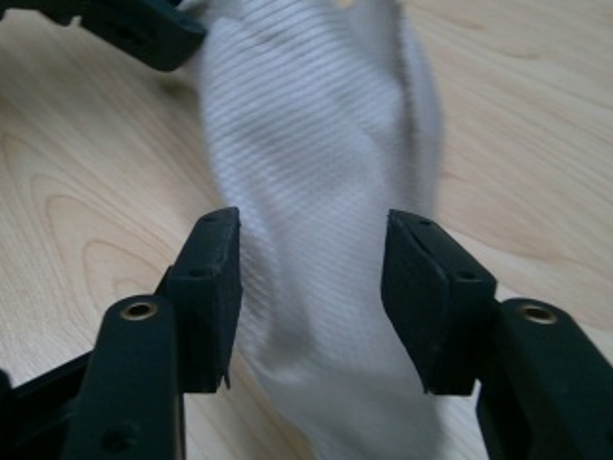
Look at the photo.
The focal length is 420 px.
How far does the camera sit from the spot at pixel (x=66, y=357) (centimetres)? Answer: about 13 cm
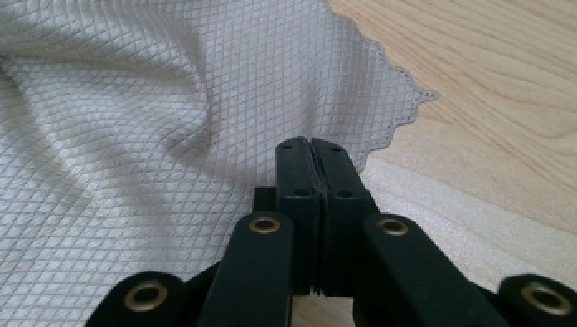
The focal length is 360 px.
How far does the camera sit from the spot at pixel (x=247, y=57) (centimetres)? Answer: about 13 cm
